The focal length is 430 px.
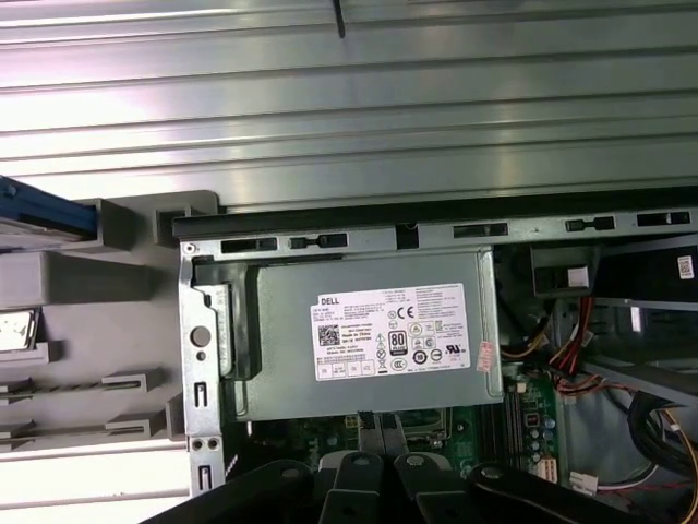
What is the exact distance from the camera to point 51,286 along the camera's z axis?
231 millimetres

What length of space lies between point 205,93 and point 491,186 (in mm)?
267

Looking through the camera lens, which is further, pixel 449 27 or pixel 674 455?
pixel 449 27

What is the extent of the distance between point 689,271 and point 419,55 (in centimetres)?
27.5

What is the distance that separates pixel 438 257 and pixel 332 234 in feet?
0.181

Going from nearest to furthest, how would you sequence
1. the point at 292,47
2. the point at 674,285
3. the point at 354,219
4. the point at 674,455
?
the point at 354,219 < the point at 674,285 < the point at 674,455 < the point at 292,47

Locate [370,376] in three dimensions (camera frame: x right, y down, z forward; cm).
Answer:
(1.1, 5.4, 21.5)

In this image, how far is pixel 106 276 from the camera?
295 millimetres

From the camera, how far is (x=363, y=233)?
0.208 meters

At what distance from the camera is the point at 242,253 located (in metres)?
0.207

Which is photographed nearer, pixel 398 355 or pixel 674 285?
pixel 398 355

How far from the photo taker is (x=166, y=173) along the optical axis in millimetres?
378

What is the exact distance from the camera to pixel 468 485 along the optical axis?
0.336 ft

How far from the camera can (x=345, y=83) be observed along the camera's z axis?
15.08 inches

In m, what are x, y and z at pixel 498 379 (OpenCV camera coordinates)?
(0.075, 0.056, 0.215)

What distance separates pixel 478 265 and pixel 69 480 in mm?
384

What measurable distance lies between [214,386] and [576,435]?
0.318 m

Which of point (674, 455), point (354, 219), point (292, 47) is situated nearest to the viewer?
point (354, 219)

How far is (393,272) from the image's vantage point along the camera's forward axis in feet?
0.710

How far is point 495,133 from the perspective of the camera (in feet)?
1.253

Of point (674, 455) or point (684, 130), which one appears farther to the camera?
point (684, 130)

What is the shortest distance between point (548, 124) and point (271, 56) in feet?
0.838

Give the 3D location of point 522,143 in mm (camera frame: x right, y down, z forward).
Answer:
(155, -110, 382)
